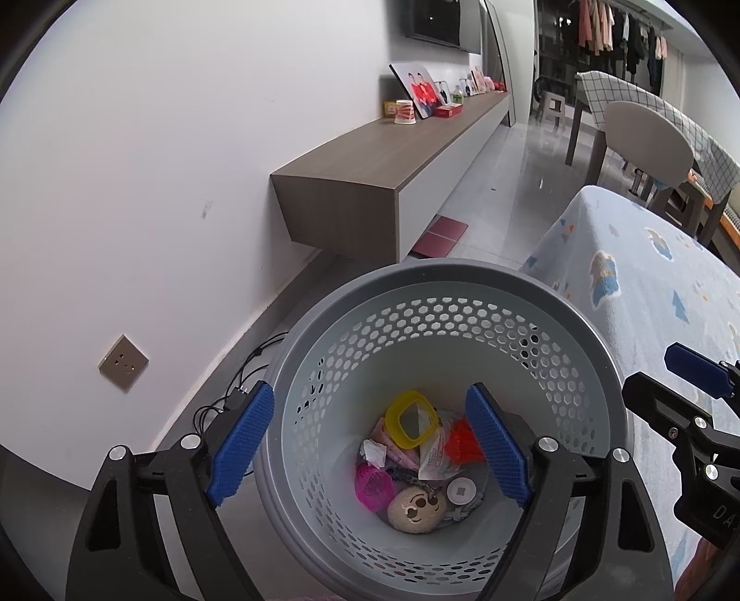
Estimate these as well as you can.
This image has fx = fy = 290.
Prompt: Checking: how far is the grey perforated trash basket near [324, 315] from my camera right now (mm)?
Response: Approximately 208 mm.

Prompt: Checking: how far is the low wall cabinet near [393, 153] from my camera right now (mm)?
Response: Approximately 604 mm.

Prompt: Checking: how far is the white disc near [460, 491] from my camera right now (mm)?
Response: Approximately 312 mm.

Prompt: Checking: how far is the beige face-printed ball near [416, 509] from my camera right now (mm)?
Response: Approximately 277 mm.

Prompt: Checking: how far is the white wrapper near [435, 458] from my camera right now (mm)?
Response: Approximately 314 mm.

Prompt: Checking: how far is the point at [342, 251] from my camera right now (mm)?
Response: Approximately 668 mm.

